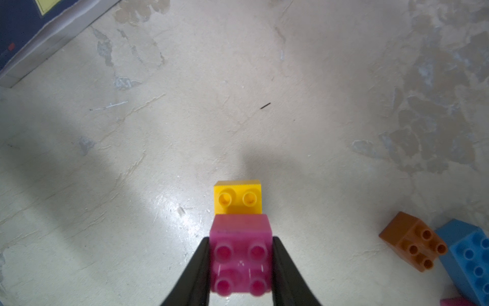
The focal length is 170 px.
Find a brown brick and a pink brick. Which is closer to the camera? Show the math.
Brown brick: at (413, 241), depth ~ 15.0 cm
Pink brick: at (241, 265), depth ~ 8.7 cm
Comparison: 8.7 < 15.0
Answer: pink brick
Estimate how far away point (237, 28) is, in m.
0.174
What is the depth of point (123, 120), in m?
0.176
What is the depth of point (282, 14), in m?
0.173
